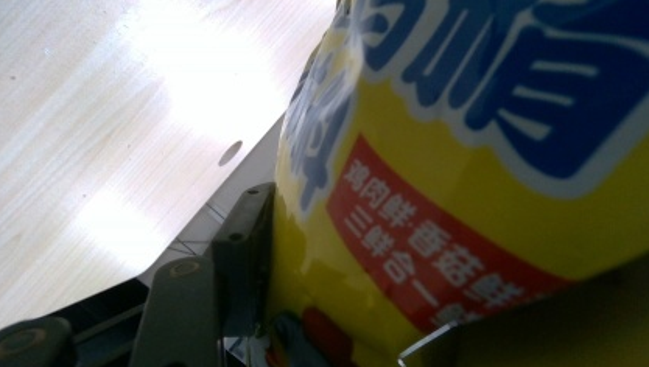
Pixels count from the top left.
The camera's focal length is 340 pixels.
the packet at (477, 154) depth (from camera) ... 4.8 cm.
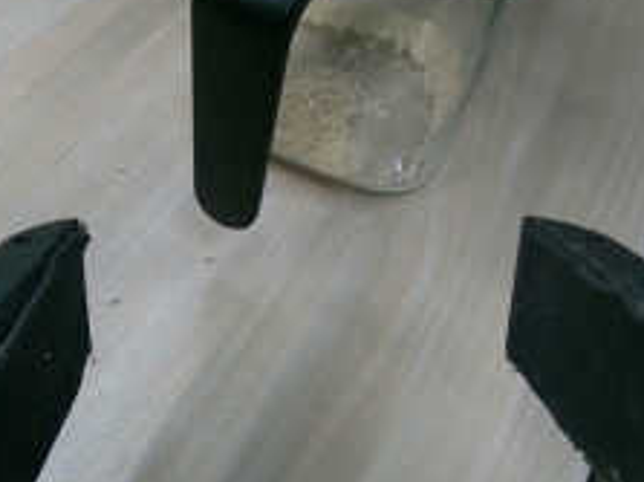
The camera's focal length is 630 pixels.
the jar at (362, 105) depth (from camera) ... 14.5 cm.
